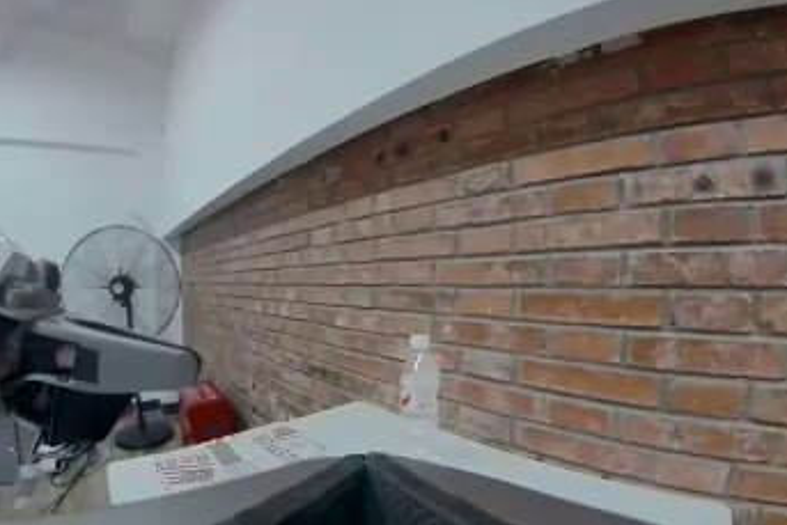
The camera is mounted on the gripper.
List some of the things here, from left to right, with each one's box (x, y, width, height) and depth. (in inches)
1. electric fan: [62, 225, 119, 227]; 80.3 in
2. white printed paper: [108, 422, 220, 82]; 21.2 in
3. red bag: [179, 381, 57, 64]; 58.1 in
4. clear plastic bottle: [399, 335, 42, 91]; 21.7 in

